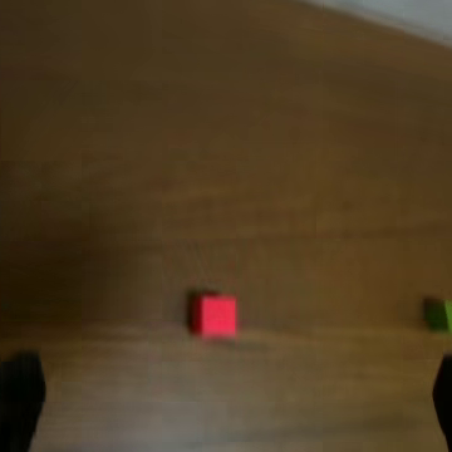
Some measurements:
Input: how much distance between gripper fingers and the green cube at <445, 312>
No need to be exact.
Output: 0.34 m
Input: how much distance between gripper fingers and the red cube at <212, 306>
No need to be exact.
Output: 0.20 m
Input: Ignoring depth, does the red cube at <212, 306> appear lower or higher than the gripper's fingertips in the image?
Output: higher
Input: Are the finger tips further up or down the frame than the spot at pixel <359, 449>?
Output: up
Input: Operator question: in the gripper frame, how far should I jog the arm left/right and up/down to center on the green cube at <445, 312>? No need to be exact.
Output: right by 0.18 m, down by 0.16 m
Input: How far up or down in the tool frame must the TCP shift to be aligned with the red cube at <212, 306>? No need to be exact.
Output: down by 0.11 m
